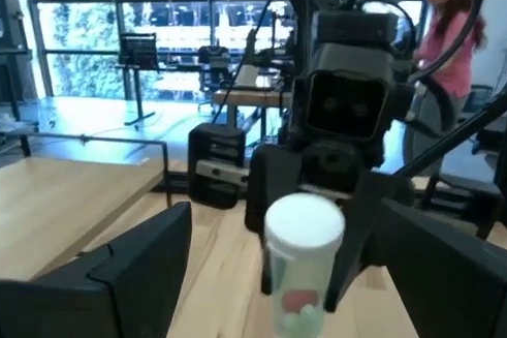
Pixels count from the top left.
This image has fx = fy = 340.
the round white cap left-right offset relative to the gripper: right 0.8cm
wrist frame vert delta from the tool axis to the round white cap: down 0.3cm
